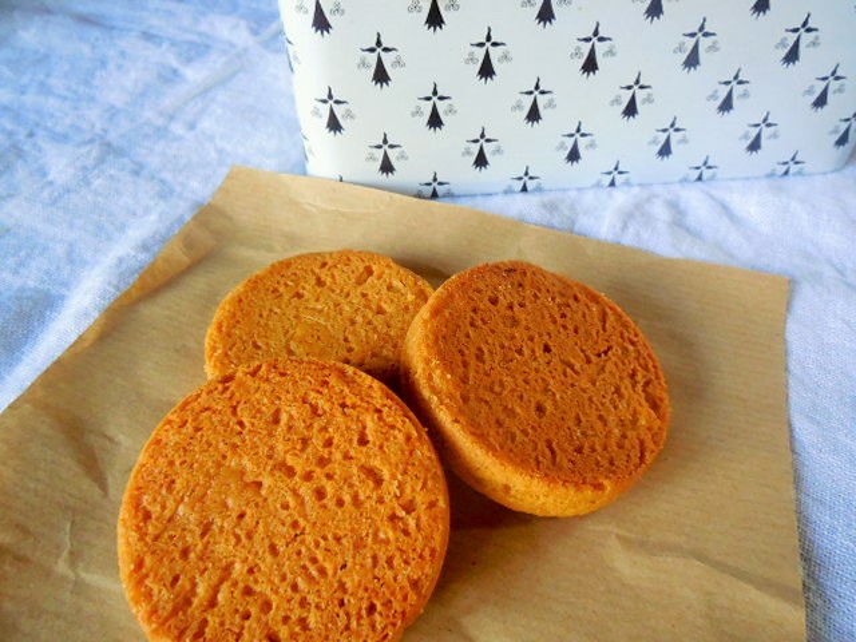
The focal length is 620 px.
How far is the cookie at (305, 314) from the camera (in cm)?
16.1
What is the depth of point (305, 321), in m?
0.154
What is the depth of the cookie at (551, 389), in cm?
14.5
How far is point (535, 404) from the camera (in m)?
0.138
